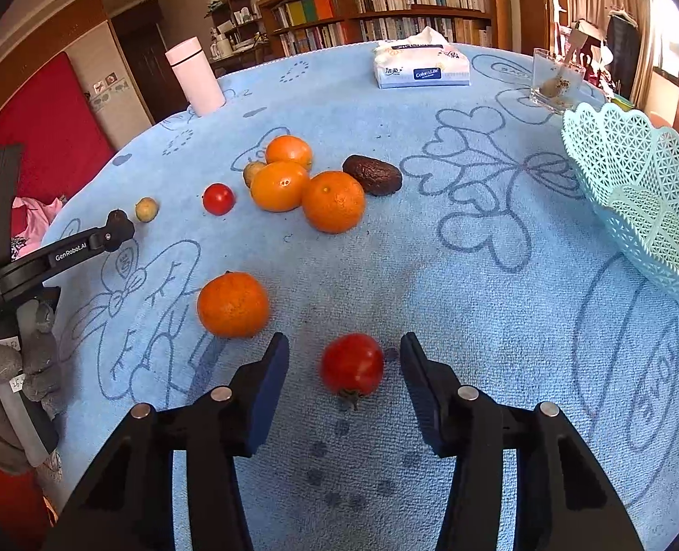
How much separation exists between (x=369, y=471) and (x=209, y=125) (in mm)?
450

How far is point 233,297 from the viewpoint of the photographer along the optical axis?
0.129m

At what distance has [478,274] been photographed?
0.142 m

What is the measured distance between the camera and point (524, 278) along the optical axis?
13.2cm

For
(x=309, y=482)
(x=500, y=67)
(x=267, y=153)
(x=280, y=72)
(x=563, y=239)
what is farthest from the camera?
(x=280, y=72)

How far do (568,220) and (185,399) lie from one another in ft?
0.873

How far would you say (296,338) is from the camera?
144mm

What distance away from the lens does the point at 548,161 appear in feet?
0.594

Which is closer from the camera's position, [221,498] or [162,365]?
[221,498]

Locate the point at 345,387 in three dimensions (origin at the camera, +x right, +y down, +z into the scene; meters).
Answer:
(0.002, 0.045, 0.108)

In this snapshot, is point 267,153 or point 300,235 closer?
point 300,235

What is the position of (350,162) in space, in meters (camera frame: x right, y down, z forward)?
(0.007, -0.074, 0.176)

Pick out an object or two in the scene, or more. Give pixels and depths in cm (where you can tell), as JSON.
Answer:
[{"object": "small yellow-brown fruit", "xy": [254, 172]}, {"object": "dark oval fruit", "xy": [372, 174], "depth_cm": 17.0}, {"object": "small tomato", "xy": [217, 198], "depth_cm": 20.8}]

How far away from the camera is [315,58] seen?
0.415 m

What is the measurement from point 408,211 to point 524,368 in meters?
0.119

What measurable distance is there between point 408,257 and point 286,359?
0.292 ft

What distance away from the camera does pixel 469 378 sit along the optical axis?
0.113m

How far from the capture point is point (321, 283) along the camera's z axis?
0.161 meters
